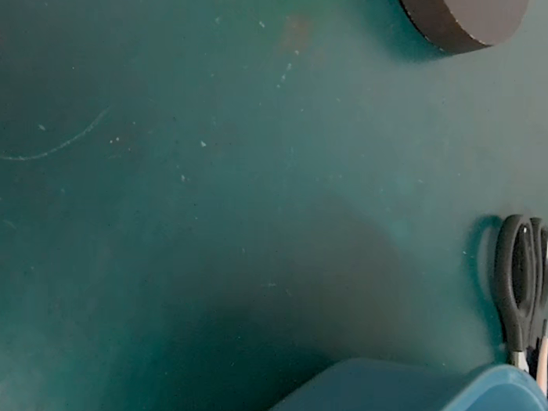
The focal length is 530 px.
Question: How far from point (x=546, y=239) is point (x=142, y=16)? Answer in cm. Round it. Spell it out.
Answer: Twenty-nine centimetres.

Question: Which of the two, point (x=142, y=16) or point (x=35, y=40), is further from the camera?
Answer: Point (x=142, y=16).

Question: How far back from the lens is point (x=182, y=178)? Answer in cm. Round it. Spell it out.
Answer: Eighteen centimetres.

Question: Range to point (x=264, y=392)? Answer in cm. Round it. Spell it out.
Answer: Twenty-one centimetres.

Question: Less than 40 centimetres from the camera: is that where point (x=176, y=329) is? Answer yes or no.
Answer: Yes.

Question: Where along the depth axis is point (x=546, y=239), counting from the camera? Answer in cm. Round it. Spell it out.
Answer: Thirty-six centimetres.

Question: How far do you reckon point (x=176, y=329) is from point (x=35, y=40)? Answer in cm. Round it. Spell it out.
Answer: Ten centimetres.

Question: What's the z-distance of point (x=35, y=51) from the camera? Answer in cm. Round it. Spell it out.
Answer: Fourteen centimetres.

